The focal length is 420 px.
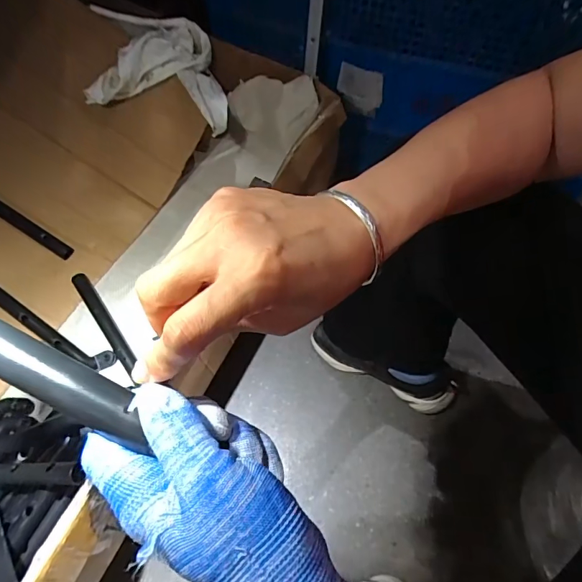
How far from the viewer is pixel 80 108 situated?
0.76m

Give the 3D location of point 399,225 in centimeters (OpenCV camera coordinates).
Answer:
(5.8, -3.4, 22.4)

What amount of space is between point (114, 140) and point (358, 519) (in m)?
0.77

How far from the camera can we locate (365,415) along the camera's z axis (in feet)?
2.46

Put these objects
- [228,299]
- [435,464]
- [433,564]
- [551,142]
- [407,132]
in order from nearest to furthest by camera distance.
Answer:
[228,299] < [551,142] < [433,564] < [435,464] < [407,132]

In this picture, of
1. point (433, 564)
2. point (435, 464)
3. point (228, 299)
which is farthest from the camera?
point (435, 464)

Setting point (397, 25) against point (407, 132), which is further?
point (407, 132)

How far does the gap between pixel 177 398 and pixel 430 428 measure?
63.8 centimetres

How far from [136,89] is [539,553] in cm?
93.9

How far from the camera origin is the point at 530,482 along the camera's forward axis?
1.932 ft

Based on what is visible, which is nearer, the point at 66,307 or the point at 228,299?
the point at 228,299

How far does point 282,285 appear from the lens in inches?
6.95

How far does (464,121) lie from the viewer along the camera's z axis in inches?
11.22

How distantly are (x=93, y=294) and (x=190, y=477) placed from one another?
0.59 metres

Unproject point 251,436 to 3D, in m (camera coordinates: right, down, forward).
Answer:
(-0.019, 0.072, 0.205)

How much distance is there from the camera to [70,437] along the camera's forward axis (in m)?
0.54

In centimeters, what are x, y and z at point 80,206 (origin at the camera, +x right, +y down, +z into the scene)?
(-37.3, -14.9, 75.0)

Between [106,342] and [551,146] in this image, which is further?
[106,342]

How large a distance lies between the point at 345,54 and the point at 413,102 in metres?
0.16

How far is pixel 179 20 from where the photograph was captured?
0.76 meters

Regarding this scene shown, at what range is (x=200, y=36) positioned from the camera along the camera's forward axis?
0.76 metres

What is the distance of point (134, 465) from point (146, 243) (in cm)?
63.1

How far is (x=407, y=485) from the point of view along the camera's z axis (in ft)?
2.24
